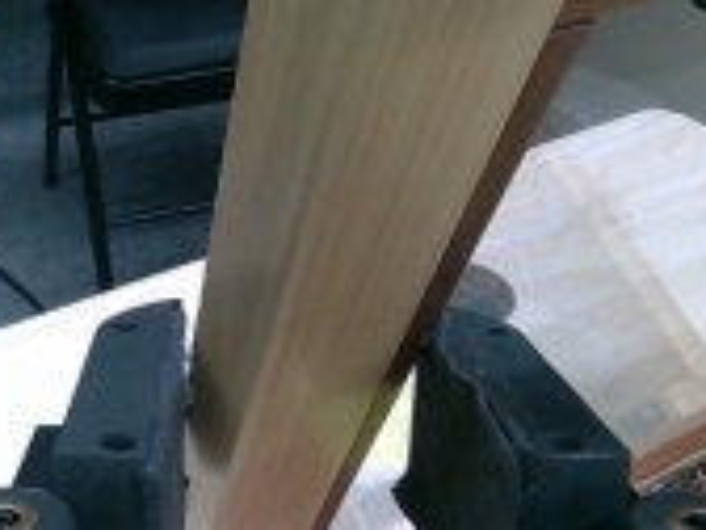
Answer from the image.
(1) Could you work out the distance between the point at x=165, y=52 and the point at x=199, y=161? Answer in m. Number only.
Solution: 0.6
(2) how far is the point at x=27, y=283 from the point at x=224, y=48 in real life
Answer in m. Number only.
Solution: 0.5
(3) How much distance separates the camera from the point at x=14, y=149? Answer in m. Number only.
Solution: 1.6
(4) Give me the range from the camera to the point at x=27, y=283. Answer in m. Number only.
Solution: 1.4
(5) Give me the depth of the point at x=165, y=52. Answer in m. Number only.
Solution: 1.1
